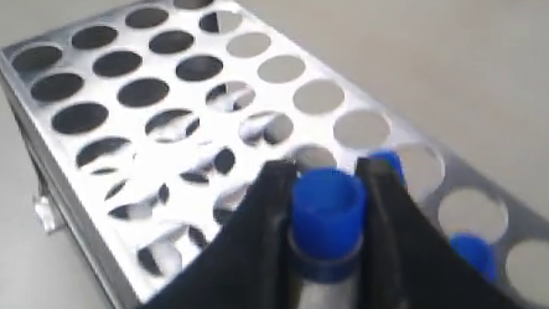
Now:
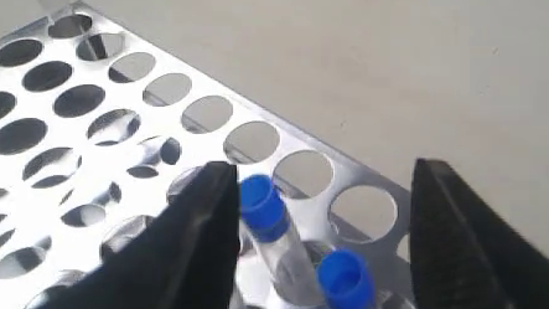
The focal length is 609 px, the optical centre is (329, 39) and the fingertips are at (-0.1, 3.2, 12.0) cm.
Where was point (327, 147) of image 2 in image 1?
[436, 143]
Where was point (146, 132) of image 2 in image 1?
[260, 105]
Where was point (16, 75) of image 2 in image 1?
[143, 37]
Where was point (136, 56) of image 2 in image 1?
[253, 35]
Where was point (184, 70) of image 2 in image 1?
[297, 53]
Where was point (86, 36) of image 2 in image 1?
[208, 11]
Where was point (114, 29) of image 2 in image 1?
[234, 8]
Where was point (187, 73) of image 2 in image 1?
[301, 57]
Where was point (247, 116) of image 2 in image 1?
[358, 104]
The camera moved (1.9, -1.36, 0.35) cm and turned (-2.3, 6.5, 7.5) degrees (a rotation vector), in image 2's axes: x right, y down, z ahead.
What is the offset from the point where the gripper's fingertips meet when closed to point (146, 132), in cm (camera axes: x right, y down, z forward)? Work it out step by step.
Same point in image 1: (260, 105)
Lens distortion: small
With the camera's turn undone = (260, 105) rotated by (2.3, -6.5, -7.5) degrees = (197, 95)
Parallax in x = 197 − 146 = 51 px
Pixels from centre = 197 − 329 = -132 px
Depth = (focal length × move right − pixels from centre × move ahead) / parallax = (609 × 1.9 − (-132) × 0.35) / 51 = (1157.1 − (-46.2)) / 51 = 1203.3 / 51 = 23.6 cm
Right of the camera = (x − centre x) × depth / focal length = (146 − 329) × 23.6 / 609 = -7.1 cm
Down from the camera = (y − centre y) × depth / focal length = (132 − 39) × 23.6 / 609 = 3.6 cm
From the fingertips = (right, down, depth) − fingertips = (-7.1, 3.6, 23.6) − (-0.1, 3.2, 12.0) = (-7.0, 0.4, 11.6) cm
Would the fingertips close on that exact spot? no
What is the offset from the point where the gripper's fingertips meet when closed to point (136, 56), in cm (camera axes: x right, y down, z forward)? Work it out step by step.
Same point in image 1: (253, 35)
Lens distortion: small
With the camera's turn undone = (253, 35) rotated by (2.3, -6.5, -7.5) degrees = (180, 25)
Parallax in x = 180 − 136 = 44 px
Pixels from centre = 180 − 329 = -149 px
Depth = (focal length × move right − pixels from centre × move ahead) / parallax = (609 × 1.9 − (-149) × 0.35) / 44 = (1157.1 − (-52.15)) / 44 = 1209.25 / 44 = 27.5 cm
Right of the camera = (x − centre x) × depth / focal length = (136 − 329) × 27.5 / 609 = -8.7 cm
Down from the camera = (y − centre y) × depth / focal length = (56 − 39) × 27.5 / 609 = 0.8 cm
From the fingertips = (right, down, depth) − fingertips = (-8.7, 0.8, 27.5) − (-0.1, 3.2, 12.0) = (-8.6, -2.4, 15.5) cm
Would the fingertips close on that exact spot? no
